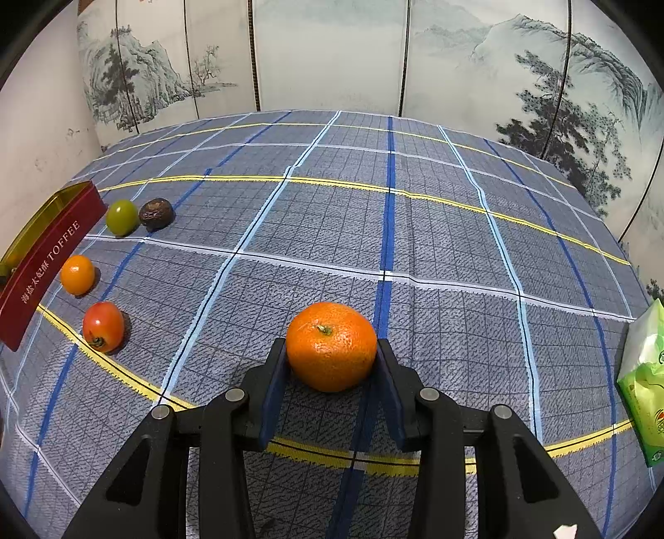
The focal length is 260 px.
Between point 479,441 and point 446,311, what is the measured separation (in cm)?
9.1

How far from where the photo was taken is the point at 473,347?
12.6 cm

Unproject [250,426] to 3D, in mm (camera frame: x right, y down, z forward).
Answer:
(-24, 43, 65)

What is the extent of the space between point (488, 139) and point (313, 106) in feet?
1.896

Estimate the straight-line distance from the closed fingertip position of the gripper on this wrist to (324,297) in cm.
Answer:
3.4

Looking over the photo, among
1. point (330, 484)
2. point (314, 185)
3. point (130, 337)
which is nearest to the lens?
point (330, 484)

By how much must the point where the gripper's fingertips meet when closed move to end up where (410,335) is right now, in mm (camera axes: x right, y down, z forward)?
(43, -7, 3)

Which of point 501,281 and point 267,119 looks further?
point 267,119

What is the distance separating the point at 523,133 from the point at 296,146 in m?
0.728

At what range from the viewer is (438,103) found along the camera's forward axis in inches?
23.53

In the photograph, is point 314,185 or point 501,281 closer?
point 501,281

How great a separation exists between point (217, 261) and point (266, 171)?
0.137 metres

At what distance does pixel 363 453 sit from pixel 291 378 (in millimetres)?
50

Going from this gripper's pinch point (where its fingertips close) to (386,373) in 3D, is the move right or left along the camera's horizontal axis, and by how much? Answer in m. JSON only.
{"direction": "right", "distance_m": 0.020}

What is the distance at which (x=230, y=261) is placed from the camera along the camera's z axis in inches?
6.61

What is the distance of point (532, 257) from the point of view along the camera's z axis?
0.175 m

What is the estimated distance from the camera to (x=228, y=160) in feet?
0.941

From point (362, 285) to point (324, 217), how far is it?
74 millimetres

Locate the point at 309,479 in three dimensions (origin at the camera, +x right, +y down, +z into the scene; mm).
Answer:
(-9, 86, 86)

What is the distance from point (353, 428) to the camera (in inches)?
3.98

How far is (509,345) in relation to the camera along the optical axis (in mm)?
124

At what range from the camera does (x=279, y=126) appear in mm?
376

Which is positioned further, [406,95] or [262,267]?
[406,95]

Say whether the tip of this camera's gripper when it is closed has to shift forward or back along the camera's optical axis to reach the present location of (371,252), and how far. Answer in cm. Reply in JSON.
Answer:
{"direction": "forward", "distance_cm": 4.5}

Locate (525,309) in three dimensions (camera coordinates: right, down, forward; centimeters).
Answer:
(13.8, 2.0, 14.1)

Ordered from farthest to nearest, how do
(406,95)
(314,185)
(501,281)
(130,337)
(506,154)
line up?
(406,95), (506,154), (314,185), (501,281), (130,337)

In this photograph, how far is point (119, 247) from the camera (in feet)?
0.599
